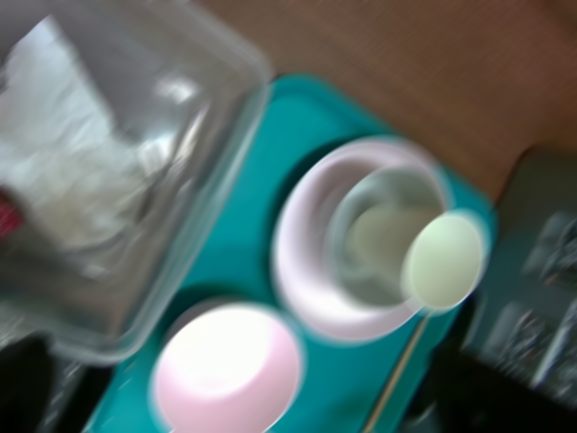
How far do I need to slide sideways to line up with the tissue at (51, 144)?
Probably 0.119 m left.
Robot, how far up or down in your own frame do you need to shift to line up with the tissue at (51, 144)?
Looks like 0.006 m up.
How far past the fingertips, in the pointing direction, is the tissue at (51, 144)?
0.166 m or so.
